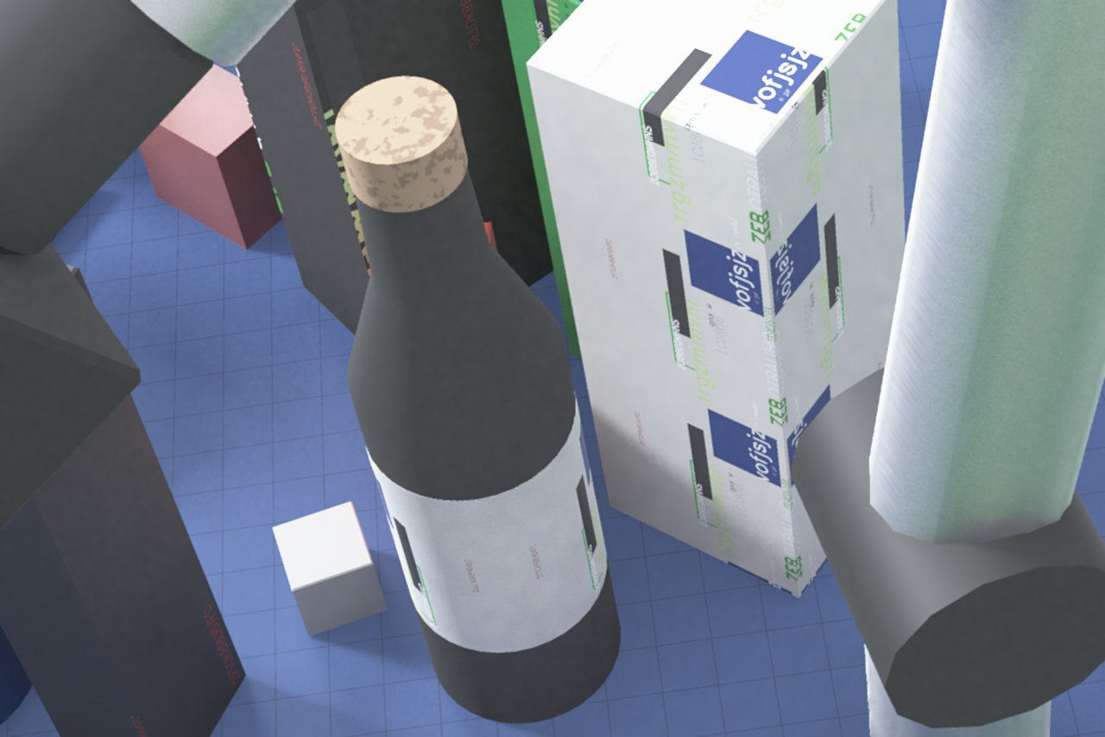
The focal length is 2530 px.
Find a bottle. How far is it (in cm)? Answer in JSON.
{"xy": [471, 425], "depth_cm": 66.4}
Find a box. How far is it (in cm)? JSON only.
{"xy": [724, 247], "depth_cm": 67.5}
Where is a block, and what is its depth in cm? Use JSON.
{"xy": [213, 161], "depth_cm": 88.3}
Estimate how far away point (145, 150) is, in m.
0.917
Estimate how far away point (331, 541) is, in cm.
79.4
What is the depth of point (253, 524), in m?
0.836
